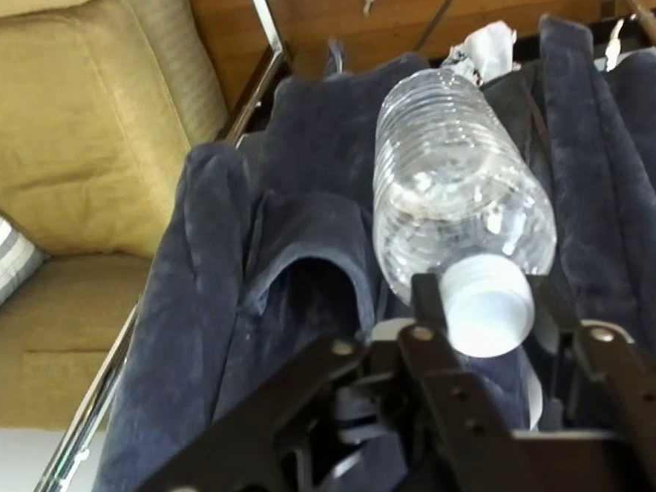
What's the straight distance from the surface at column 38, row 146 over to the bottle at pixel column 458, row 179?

108.4cm

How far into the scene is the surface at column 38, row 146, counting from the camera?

107.8cm

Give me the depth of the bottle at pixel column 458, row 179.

17.6cm

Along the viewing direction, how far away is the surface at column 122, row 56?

98.0cm

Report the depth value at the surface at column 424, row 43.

127.6cm

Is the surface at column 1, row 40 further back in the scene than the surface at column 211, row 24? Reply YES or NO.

NO

